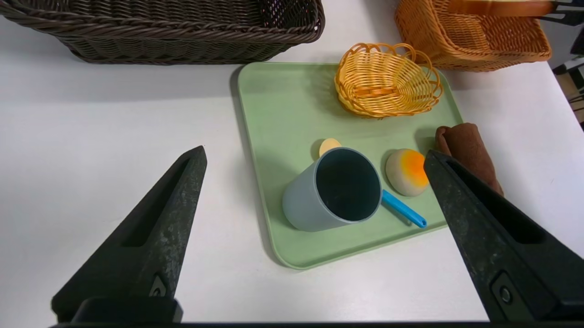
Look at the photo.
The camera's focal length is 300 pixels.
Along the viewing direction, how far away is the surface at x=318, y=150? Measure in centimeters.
about 39.1 centimeters

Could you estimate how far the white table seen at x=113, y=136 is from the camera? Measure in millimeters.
about 311 millimeters

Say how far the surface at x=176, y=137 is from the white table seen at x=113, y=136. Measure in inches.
about 2.5 inches

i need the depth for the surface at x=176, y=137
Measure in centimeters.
about 33.4 centimeters

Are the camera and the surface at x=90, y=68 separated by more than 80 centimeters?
nope

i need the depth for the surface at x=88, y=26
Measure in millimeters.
about 238 millimeters

